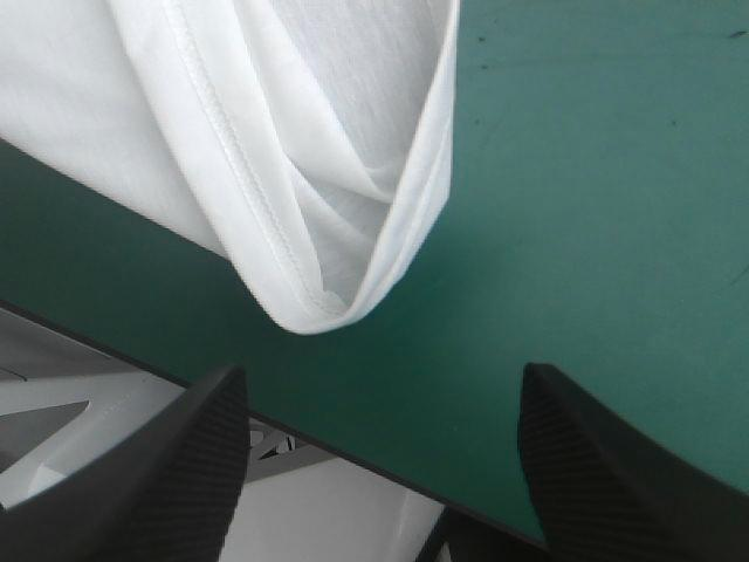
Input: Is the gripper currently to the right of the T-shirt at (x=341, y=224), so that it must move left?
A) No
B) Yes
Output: B
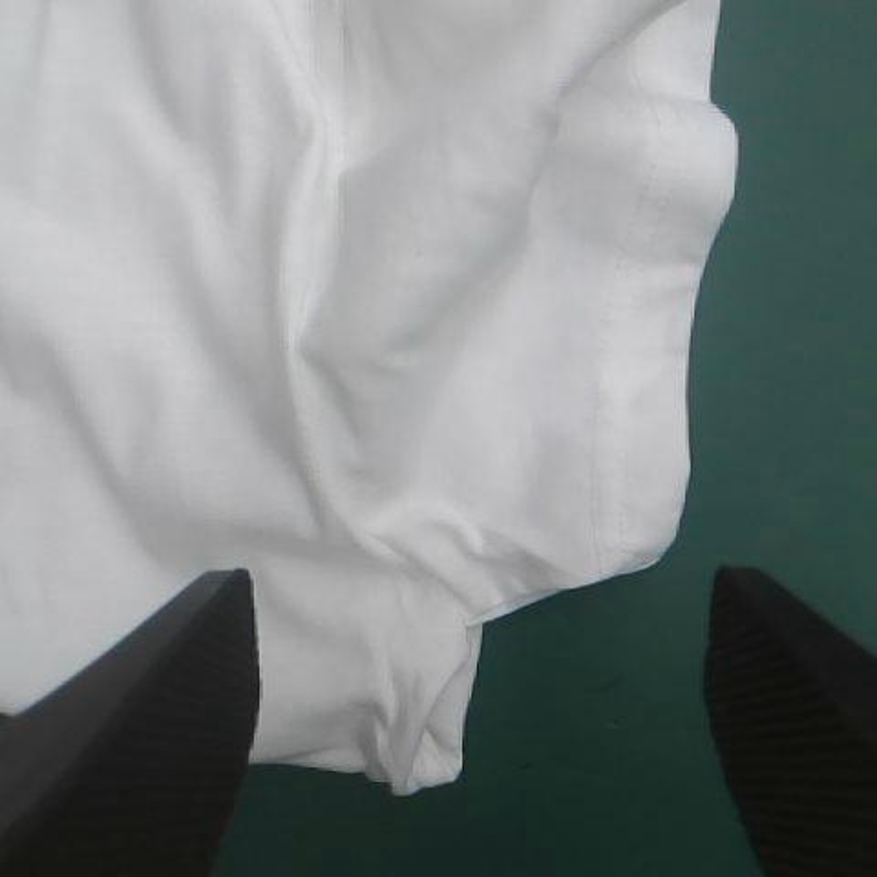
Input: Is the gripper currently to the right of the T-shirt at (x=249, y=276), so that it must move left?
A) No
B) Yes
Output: B
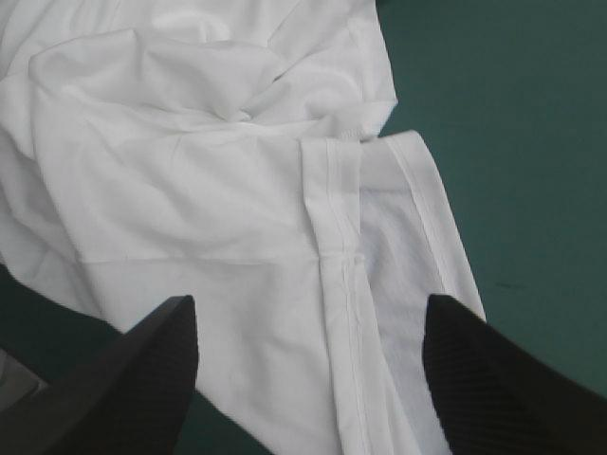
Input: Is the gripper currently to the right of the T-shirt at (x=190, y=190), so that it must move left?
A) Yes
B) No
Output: A
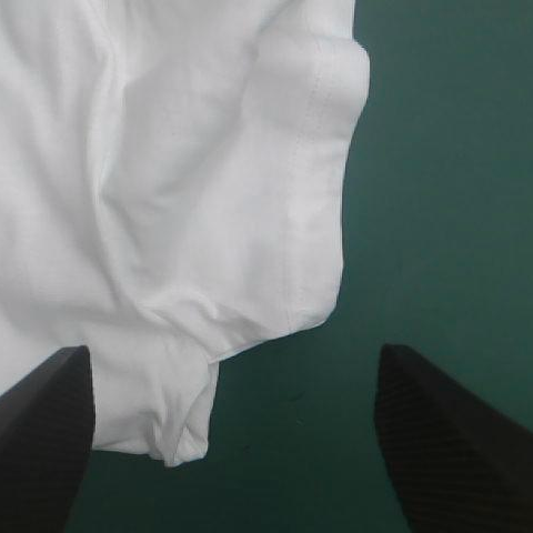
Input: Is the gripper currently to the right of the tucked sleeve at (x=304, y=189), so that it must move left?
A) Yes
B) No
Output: B
